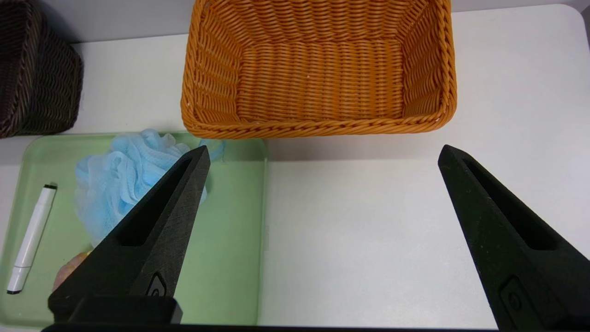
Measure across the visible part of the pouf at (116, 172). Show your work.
True size ≈ 12.4 cm
Edge pixels: (77, 214), (156, 132)
Size in pixels = √((156 − 77)² + (214 − 132)²) = 114 px
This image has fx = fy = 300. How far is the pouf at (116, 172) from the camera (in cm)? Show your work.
Distance from the camera = focal length × true size / size in pixels = 300 × 12.4 / 114 = 32.6 cm
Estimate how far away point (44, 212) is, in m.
0.426
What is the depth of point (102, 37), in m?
0.485
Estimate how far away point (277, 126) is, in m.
0.315
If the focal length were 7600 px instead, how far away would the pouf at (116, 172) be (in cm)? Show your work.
Distance from the camera = focal length × true size / size in pixels = 7600 × 12.4 / 114 = 826.7 cm
